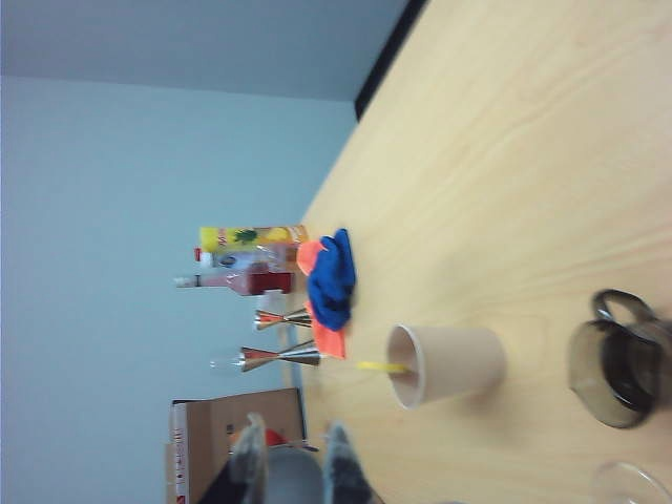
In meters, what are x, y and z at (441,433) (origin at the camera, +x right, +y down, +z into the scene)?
(0.117, 0.214, 0.562)

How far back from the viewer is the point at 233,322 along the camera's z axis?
6.777 ft

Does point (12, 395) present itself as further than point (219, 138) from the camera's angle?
No

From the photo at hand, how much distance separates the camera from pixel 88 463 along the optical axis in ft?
5.520

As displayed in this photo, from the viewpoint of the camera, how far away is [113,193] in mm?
2073

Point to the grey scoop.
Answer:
(295, 482)

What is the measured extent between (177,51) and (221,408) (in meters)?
1.703

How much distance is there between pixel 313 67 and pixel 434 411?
7.310 ft

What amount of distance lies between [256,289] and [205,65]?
1.531 meters

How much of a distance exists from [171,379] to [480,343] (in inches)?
67.07

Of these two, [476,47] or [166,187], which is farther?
[166,187]

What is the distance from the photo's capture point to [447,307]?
0.537 m

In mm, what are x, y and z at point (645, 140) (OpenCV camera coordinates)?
(194, -71, 307)

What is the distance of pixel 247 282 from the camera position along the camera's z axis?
1.210m

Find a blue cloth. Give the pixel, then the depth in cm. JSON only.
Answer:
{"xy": [334, 275], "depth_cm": 79.3}

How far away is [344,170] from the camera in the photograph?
0.842 meters

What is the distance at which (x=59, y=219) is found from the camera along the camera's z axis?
1948 millimetres

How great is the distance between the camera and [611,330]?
287 millimetres

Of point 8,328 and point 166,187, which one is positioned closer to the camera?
point 8,328
